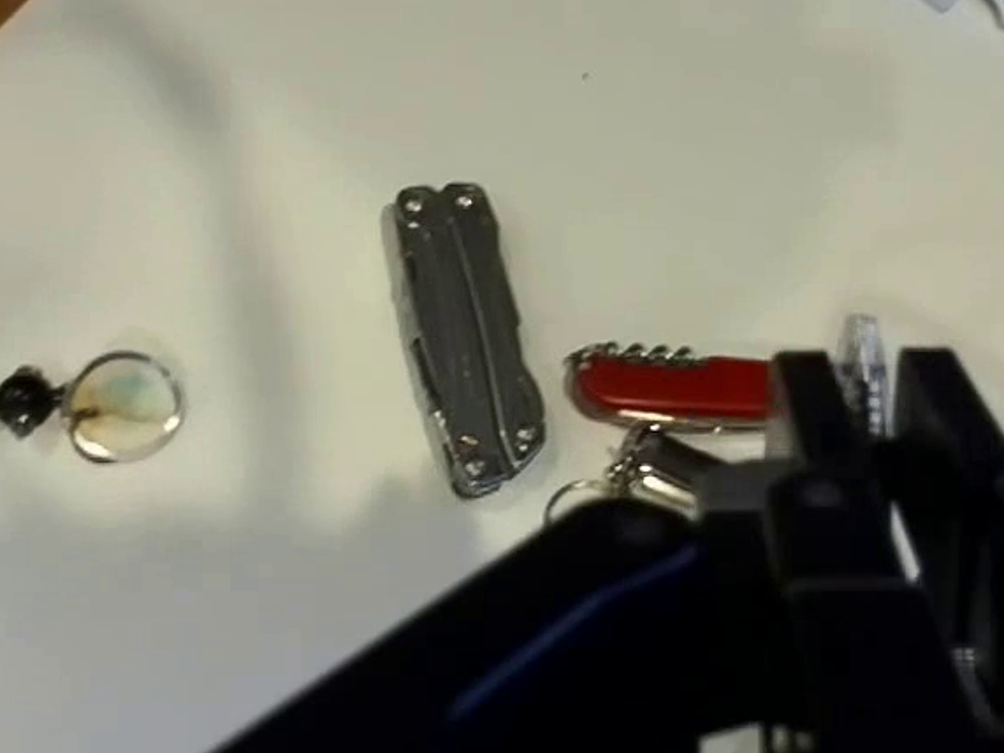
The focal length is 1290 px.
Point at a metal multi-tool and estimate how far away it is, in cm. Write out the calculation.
Pixel: (479, 403)
Edges: (426, 187), (500, 485)
Size in the image = √((500 − 426)² + (485 − 187)²) = 307 px
Real size ≈ 9.6 cm
Distance from the camera = focal length × real size / size in the image = 1290 × 9.6 / 307 = 40.3 cm
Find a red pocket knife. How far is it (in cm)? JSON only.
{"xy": [635, 386], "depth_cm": 39.4}
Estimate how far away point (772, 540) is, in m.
0.120
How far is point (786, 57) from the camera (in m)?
0.463
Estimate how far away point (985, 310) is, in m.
0.441
